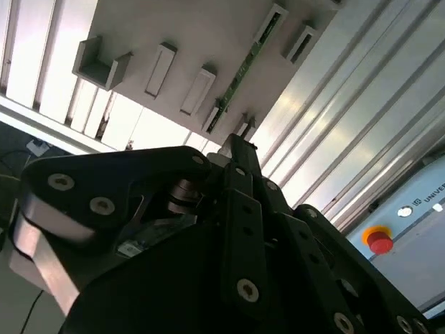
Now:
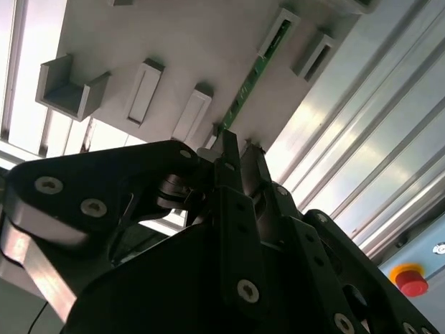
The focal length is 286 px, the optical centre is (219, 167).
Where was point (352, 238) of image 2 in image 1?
[332, 205]
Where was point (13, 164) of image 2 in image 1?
[42, 133]
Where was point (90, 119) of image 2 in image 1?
[111, 93]
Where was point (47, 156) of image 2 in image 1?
[71, 125]
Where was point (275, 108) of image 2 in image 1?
[267, 87]
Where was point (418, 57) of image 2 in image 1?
[383, 47]
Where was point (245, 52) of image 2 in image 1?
[243, 39]
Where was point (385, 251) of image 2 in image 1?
[359, 217]
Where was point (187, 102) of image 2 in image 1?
[195, 79]
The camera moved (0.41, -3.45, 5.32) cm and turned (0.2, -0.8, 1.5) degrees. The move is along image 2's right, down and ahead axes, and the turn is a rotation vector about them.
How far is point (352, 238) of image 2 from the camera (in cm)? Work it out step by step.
Same point in image 1: (332, 205)
Lens distortion: small
Without the rotation = (332, 205) rotated by (-0.2, 0.8, -1.5) degrees = (338, 203)
Disparity in y = 203 - 238 = -35 px
Pixels from centre = 203 - 167 = 36 px
Depth = (focal length · move down - pixels from centre · move ahead) / disparity = (286 · (-3.45) - 36 · 5.32) / (-35) = (-986.7 - 191.52) / (-35) = -1178.22 / (-35) = 33.7 cm
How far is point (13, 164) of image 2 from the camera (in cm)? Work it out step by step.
Same point in image 1: (42, 133)
Lens distortion: small
Without the rotation = (42, 133) rotated by (-0.2, 0.8, -1.5) degrees = (47, 139)
Disparity in x = 47 - 13 = 34 px
Pixels from centre = 47 - 219 = -172 px
Depth = (focal length · move right - pixels from centre · move ahead) / disparity = (286 · 0.41 - (-172) · 5.32) / 34 = (117.26 - (-915.04)) / 34 = 1032.3 / 34 = 30.4 cm
